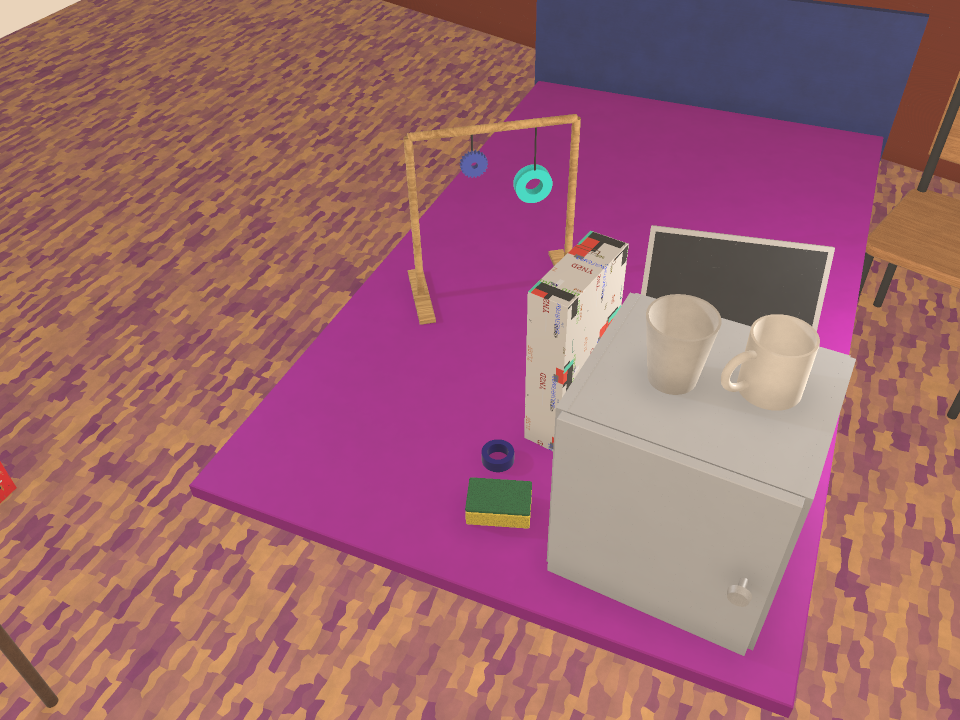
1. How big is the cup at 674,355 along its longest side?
Probably 11.3 cm.
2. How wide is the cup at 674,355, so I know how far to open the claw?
Maybe 6.9 cm.
